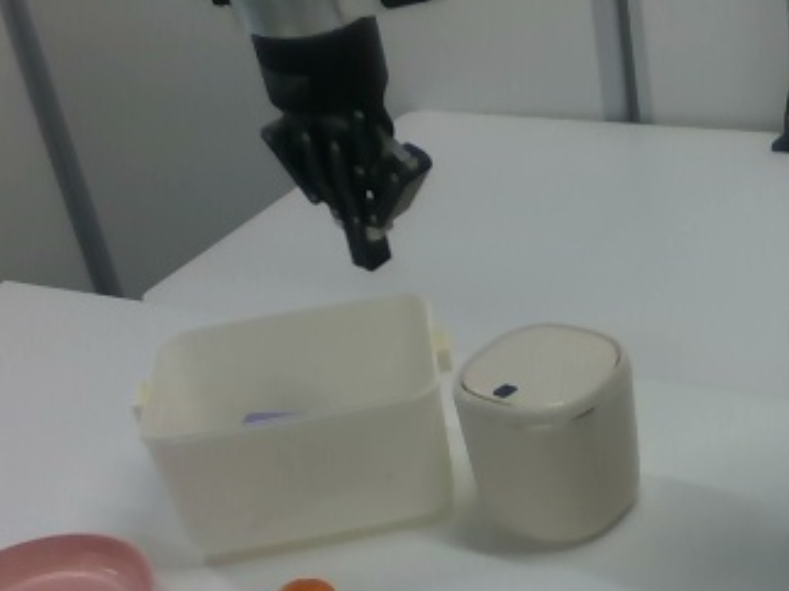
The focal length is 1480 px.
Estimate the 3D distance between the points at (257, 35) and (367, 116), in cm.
7.9
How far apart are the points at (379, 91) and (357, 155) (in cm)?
4.3
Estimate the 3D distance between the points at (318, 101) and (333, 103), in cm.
0.9
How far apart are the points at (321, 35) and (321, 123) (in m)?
0.062
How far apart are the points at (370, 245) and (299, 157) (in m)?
0.072
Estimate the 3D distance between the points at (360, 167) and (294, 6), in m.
0.119
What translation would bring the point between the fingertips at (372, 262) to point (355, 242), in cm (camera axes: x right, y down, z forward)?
-0.9, -1.1, -1.5
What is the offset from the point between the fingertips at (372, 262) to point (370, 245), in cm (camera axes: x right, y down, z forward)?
0.2, -0.8, -2.2
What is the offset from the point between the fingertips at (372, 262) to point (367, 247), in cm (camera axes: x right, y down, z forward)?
0.0, -0.7, -2.3
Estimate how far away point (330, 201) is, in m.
0.963
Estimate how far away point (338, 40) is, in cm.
86.2
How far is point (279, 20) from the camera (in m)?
0.838
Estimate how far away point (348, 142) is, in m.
0.914
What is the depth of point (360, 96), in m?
0.885
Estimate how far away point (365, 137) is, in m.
0.902
